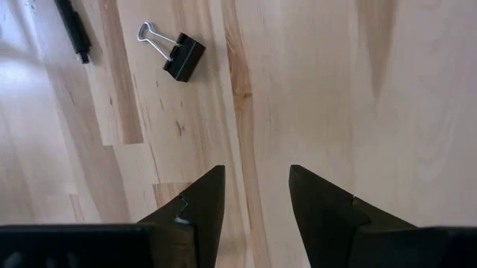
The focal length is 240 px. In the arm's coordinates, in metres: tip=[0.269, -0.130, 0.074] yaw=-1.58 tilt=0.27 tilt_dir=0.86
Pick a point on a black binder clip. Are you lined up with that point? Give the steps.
Black binder clip: at (188, 50)
Going straight down, the gripper lands at: (276, 141)
Gap right in the image ≈ -0.067 m
Gap up in the image ≈ 0.070 m
Image right, in the arm's axes = (cos(yaw), sin(yaw)) = (cos(-1.58), sin(-1.58)) = (-0.009, -1.000)
Image up, in the arm's axes = (-sin(yaw), cos(yaw)) = (1.000, -0.009)
Move = gap right × image right + gap up × image up = -0.067 × (-0.009, -1.000) + 0.070 × (1.000, -0.009) = (0.071, 0.066) m
Goal = tip + move = (0.269, -0.130) + (0.071, 0.066) = (0.340, -0.064) m
Length of the move = √(0.071² + 0.066²) = 0.097 m
Lined up (within 0.02 m)? 0.097 ≥ 0.02, so no
